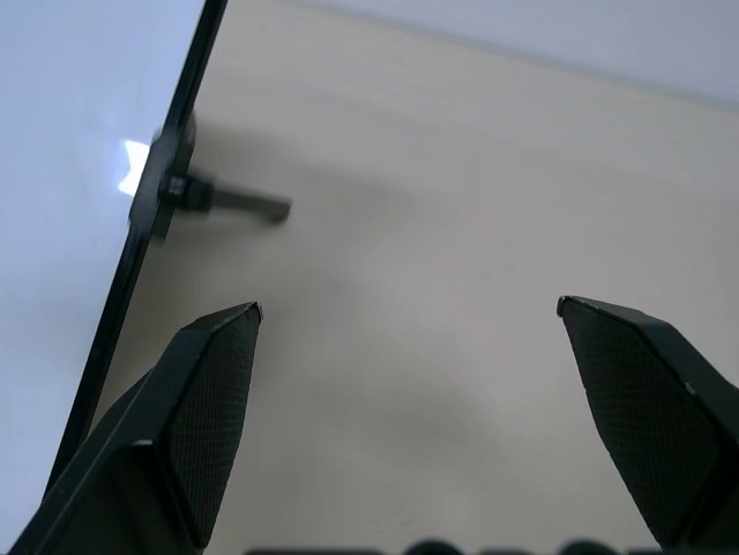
- lens-to-pixel column 721, row 411 distance: 6.1 cm
- distance between pixel column 230, row 430 and pixel column 174, row 96: 9.7 cm
- lens-to-pixel column 174, row 96 distance: 13.0 cm
- camera-to-pixel column 643, row 372 distance: 7.3 cm
- pixel column 230, row 430 distance from viewpoint: 8.2 cm
